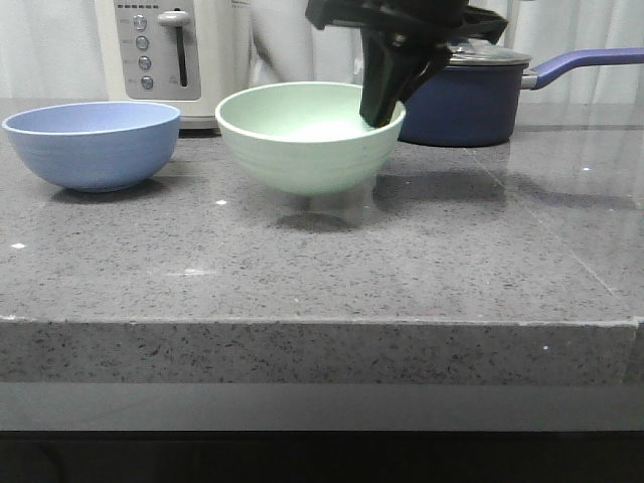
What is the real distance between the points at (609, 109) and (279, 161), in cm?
74.7
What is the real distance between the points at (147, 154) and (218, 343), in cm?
20.2
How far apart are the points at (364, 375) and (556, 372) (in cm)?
9.8
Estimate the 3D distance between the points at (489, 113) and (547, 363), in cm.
35.5
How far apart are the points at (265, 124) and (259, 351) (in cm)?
22.1
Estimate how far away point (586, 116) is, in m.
0.843
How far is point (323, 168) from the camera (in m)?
0.312
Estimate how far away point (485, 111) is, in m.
0.533
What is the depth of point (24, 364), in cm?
25.3
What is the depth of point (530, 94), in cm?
82.5
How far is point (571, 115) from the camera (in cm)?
85.5
